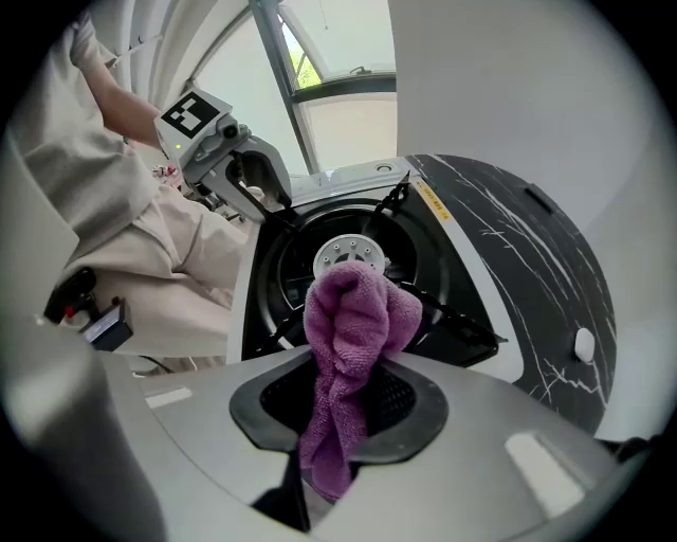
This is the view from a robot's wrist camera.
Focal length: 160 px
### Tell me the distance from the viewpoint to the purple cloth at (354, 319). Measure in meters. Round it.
0.08 m

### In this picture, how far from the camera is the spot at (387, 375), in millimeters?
69 mm

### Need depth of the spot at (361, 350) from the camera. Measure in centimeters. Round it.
8 cm

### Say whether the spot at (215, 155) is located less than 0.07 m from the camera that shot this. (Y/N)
N

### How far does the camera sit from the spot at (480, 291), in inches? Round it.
4 in

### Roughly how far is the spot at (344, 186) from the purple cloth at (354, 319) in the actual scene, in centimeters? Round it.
19 cm

